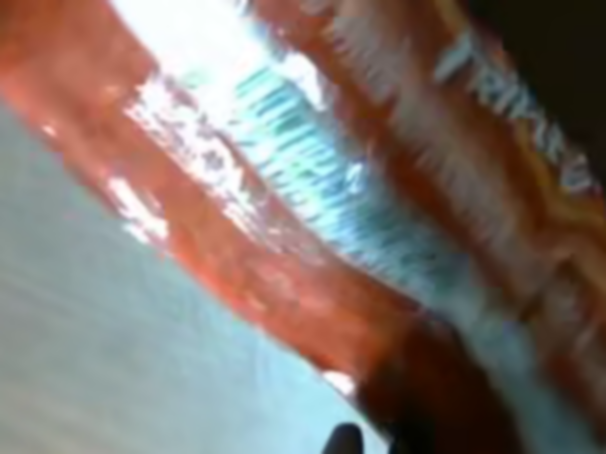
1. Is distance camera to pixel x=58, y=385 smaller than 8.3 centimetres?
no
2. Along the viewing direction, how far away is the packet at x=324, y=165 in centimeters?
7.1
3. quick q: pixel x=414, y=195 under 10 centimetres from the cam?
yes
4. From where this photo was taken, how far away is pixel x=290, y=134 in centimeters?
7.0
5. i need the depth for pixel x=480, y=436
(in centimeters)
8.6
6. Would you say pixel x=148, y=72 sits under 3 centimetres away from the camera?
no
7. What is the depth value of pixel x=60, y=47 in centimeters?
7.4
